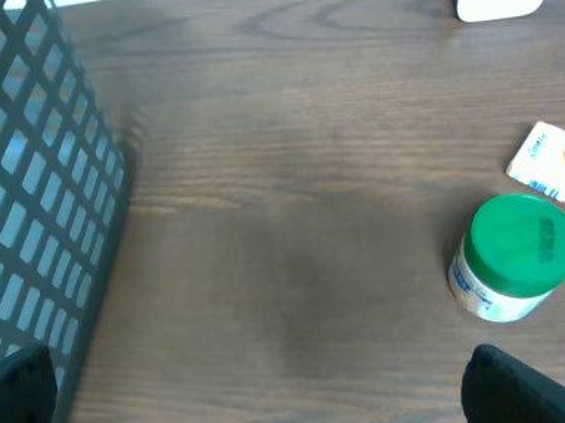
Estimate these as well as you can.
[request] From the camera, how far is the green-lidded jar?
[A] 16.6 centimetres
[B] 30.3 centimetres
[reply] B
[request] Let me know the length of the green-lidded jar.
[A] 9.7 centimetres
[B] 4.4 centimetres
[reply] A
